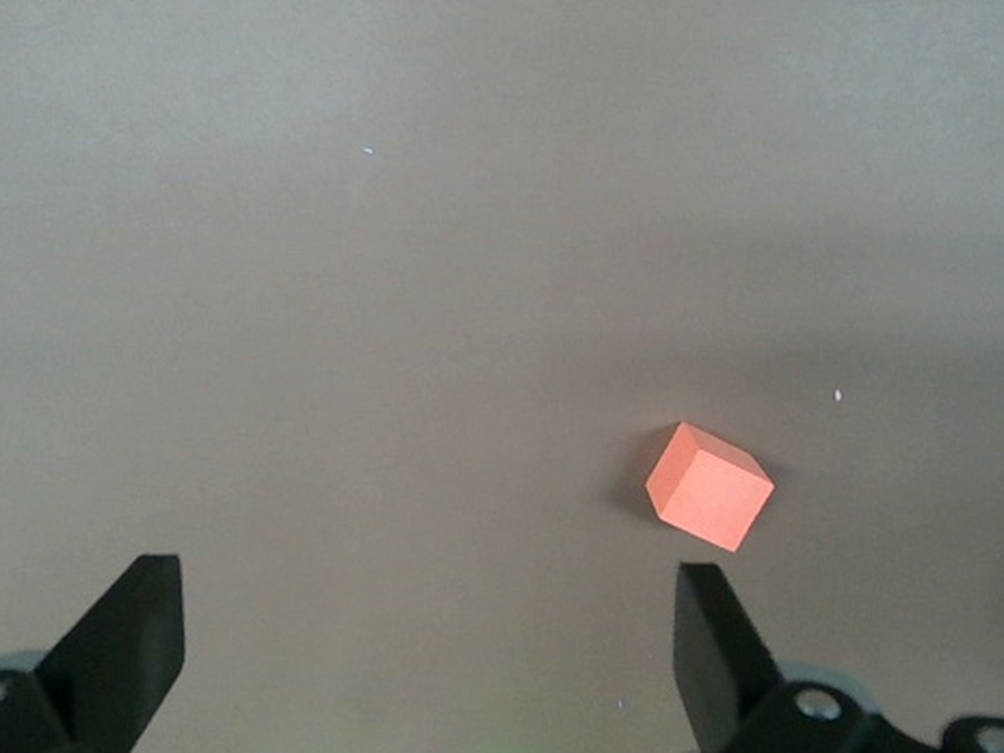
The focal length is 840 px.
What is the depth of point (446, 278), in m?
0.63
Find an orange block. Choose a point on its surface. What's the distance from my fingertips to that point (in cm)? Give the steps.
Where the fingertips would meet: at (430, 605), depth ≈ 16.4 cm
Orange block: at (708, 490), depth ≈ 60.4 cm
Ahead = object depth - fingertip depth = 60.4 - 16.4 = 44.0 cm
Right of the fingertips ≈ 17.3 cm
Down from the fingertips ≈ 8.3 cm
Straight-line distance = √(ahead² + right² + down²) = √(44.0² + 17.3² + 8.3²) = 48.0 cm
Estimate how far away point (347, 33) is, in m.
0.60
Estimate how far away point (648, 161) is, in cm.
61.5
